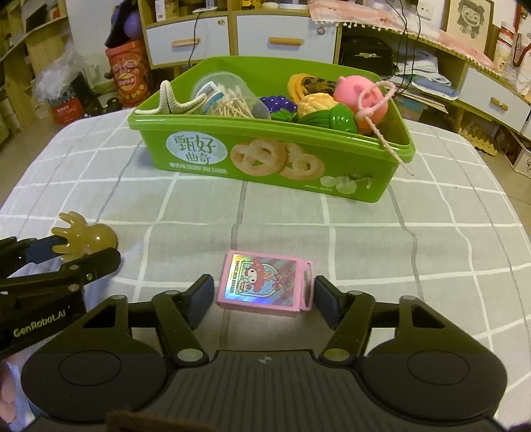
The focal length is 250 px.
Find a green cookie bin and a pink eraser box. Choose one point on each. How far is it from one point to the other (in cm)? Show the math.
Green cookie bin: pixel (265, 163), depth ≈ 20.2 cm
Pink eraser box: pixel (265, 282), depth ≈ 15.0 cm
Offset across the image ≈ 8.7 cm
Depth offset = 20.2 − 15.0 = 5.2 cm
Distance = √(offset across the image² + depth offset²) = √(8.7² + 5.2²) = 10.1 cm
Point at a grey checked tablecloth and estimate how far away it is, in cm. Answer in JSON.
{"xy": [398, 249], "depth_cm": 17.8}
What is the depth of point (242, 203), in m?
0.208
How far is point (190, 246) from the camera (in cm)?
18.0
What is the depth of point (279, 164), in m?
0.201
